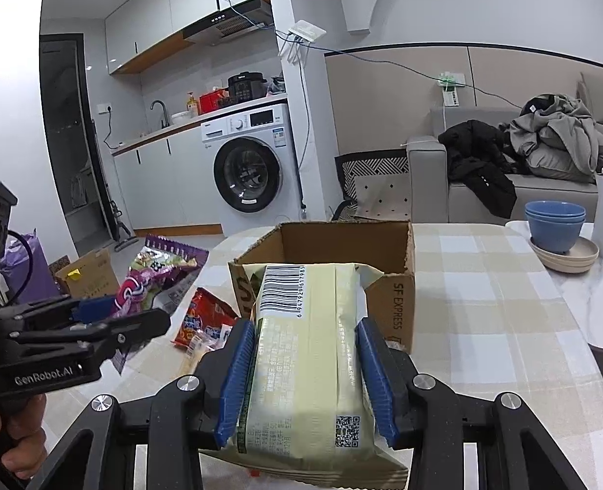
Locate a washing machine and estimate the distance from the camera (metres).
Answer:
[250,174], 2.110 metres

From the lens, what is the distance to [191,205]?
2489 millimetres

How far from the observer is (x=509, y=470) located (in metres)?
0.04

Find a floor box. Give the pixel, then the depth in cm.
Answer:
(89, 274), 146.0 cm

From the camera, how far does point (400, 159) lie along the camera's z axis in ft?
7.22

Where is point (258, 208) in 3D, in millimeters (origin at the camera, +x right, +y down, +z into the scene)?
(-309, -260, 2125)

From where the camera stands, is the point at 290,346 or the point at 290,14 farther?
the point at 290,14

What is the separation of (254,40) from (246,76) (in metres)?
0.46

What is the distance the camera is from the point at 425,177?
1.51m

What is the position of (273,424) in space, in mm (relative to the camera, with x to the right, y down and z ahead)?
(-9, 59, 86)

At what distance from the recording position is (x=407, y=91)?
1.99 m

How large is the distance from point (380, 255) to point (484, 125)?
1.46 meters

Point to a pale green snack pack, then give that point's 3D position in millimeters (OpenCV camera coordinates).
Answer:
[306, 355], at (2, 40, 105)

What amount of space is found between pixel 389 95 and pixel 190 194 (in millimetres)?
1827

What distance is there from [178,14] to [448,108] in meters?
2.38

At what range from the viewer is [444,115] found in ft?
6.11

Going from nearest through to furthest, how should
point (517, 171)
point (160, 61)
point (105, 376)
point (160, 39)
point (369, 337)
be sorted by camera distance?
point (369, 337)
point (105, 376)
point (517, 171)
point (160, 39)
point (160, 61)

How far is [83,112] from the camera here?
2256 mm

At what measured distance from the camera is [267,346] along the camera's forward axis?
0.359 ft

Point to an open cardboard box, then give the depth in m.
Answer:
(389, 291), 0.291 m

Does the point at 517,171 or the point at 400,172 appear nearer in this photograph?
the point at 517,171
